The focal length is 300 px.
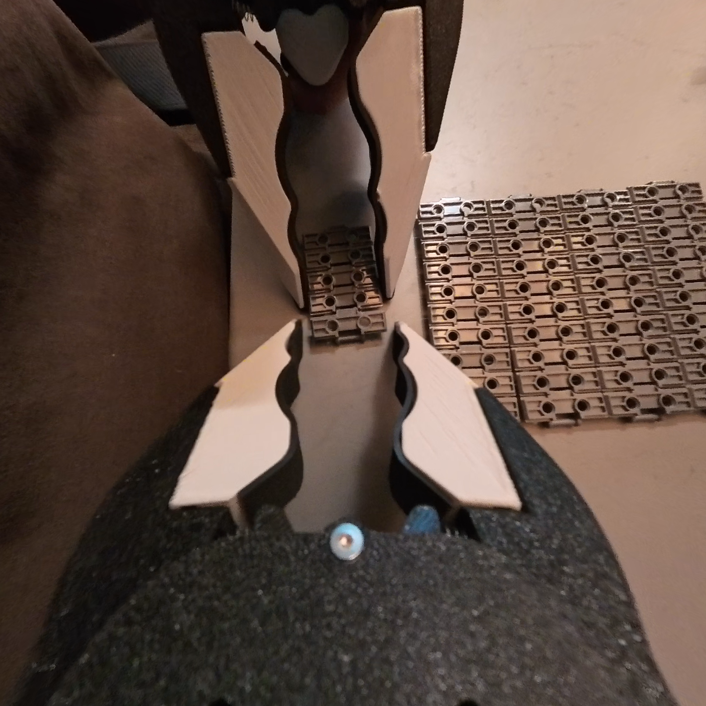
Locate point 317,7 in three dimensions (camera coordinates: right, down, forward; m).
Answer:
(-0.012, -0.121, 0.104)

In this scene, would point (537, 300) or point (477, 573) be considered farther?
point (537, 300)

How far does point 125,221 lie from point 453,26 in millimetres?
159

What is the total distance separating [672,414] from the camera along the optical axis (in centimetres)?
14.2

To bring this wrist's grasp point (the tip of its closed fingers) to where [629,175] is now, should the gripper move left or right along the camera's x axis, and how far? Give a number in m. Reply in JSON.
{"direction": "right", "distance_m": 0.160}

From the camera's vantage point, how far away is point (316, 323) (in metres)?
0.154

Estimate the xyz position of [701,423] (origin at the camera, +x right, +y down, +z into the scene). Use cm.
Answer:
(16.6, 3.4, 14.1)

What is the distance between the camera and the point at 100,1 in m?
0.201

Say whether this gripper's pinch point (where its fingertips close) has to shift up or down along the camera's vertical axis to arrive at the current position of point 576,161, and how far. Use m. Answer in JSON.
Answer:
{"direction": "up", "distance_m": 0.099}

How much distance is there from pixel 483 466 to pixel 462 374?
0.035 meters

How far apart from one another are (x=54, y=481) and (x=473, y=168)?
0.249 meters

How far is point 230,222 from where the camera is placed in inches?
7.06

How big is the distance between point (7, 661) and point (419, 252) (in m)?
0.226

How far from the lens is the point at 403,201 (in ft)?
0.415

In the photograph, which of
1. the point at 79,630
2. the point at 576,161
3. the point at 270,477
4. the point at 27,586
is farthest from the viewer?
the point at 576,161

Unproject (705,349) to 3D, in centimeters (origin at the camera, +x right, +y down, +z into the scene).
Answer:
(16.9, -0.2, 14.2)

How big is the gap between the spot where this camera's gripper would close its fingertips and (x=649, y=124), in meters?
0.219

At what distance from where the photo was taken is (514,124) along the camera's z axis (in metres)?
0.182

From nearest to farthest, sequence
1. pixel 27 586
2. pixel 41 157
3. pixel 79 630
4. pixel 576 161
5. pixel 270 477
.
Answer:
pixel 79 630 < pixel 270 477 < pixel 27 586 < pixel 41 157 < pixel 576 161

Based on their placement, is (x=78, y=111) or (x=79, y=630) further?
(x=78, y=111)

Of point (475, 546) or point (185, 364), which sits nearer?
point (475, 546)

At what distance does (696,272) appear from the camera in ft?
0.496

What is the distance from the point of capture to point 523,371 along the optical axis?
0.144m

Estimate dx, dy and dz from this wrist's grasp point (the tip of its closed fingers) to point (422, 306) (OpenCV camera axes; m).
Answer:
(0.037, -0.010, 0.006)

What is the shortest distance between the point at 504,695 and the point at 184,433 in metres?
0.077

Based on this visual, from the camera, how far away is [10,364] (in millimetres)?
105

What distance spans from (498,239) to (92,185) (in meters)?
0.203
